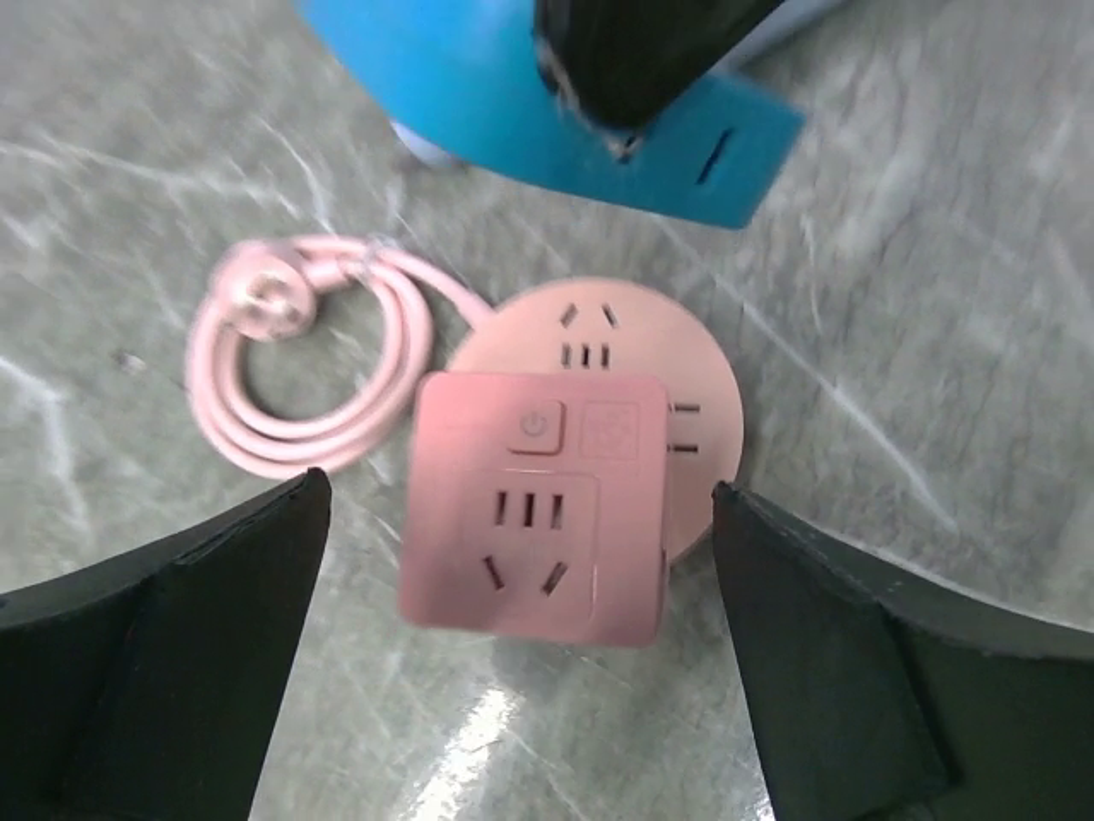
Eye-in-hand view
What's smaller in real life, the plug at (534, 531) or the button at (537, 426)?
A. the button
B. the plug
A.
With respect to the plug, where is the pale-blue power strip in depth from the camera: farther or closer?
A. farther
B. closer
B.
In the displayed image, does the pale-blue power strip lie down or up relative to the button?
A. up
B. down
A.
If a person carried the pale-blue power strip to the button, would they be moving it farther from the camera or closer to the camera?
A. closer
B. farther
B.
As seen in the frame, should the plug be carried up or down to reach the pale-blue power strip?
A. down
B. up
B.
